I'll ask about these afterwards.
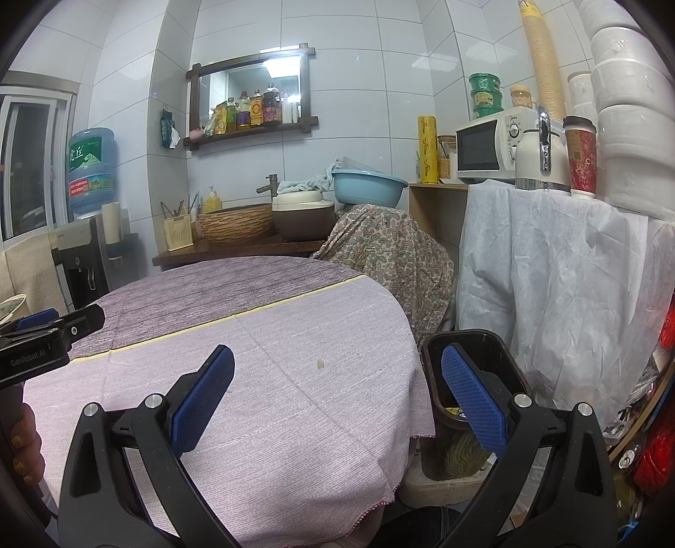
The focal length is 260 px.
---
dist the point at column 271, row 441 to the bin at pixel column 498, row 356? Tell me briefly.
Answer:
Approximately 55.5 centimetres.
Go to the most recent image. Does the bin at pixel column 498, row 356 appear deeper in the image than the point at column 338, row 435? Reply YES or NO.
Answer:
YES
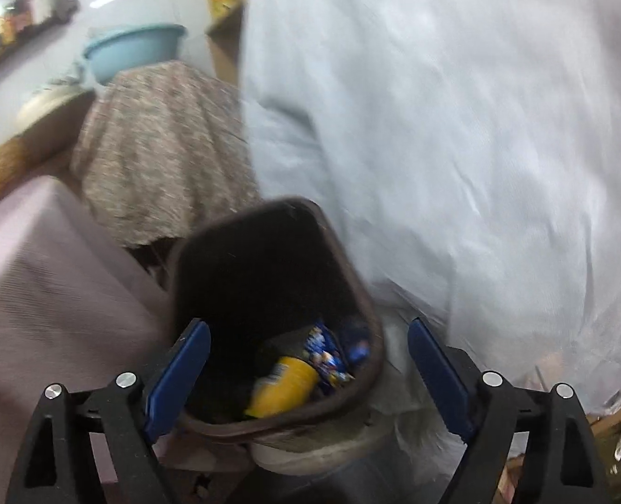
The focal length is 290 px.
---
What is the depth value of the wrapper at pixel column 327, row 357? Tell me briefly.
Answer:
Close to 48.4 centimetres.
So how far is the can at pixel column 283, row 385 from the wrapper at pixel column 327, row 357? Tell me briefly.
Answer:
The distance is about 14.0 centimetres.
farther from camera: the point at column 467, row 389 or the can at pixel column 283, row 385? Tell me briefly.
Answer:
Farther: the can at pixel column 283, row 385
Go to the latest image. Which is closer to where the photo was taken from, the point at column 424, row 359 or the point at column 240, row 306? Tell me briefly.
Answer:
The closer one is the point at column 424, row 359.
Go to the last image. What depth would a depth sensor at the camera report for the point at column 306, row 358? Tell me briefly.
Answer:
Maybe 50.9 centimetres.
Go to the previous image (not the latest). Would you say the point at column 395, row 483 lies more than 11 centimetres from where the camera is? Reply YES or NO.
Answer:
YES
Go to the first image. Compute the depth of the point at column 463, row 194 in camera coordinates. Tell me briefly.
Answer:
I'd say 108.4 centimetres.
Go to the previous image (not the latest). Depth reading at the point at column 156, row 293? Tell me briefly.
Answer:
That's 51.9 centimetres.
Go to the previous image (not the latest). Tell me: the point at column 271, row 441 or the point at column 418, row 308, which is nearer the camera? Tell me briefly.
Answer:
the point at column 271, row 441
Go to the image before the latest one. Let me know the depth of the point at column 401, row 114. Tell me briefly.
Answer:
About 124.3 centimetres from the camera.
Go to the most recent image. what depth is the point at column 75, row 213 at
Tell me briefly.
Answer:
Around 25.9 centimetres.
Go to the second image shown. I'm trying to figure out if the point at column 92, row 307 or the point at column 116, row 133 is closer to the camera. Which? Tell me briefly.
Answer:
The point at column 92, row 307 is in front.
